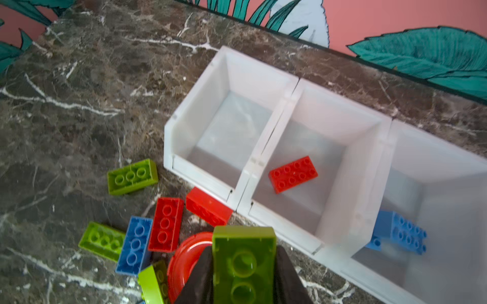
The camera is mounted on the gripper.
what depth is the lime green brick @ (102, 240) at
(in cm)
I'd estimate 23.7 centimeters.
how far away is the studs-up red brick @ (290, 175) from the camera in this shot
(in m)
It's 0.244 meters away.
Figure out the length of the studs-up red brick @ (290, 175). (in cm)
around 6.6 centimeters
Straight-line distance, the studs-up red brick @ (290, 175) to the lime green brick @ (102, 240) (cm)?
They're about 27.6 centimeters apart.
